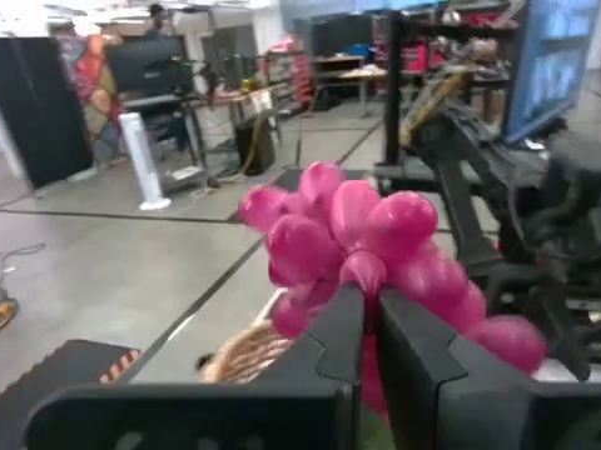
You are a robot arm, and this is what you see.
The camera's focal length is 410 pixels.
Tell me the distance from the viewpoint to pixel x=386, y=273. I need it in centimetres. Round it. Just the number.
11
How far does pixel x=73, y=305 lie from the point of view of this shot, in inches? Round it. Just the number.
102
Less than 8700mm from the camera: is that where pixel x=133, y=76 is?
Yep.
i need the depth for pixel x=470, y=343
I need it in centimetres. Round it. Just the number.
7
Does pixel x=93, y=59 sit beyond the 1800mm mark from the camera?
Yep.
